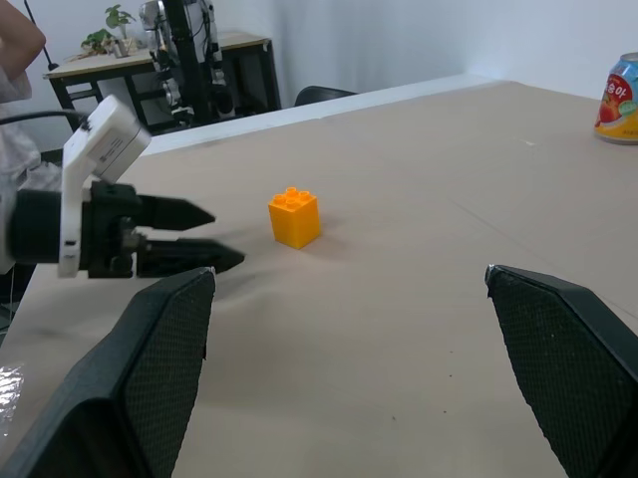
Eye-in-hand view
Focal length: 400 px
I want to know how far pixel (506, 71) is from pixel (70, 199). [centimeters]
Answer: 78.6 cm
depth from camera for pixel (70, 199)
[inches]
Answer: 8.8 in
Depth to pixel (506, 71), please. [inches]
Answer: 29.5 in
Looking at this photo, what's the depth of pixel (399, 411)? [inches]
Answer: 7.7 in
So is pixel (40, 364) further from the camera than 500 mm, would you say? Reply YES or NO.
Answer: NO
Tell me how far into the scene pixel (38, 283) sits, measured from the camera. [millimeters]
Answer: 334 mm
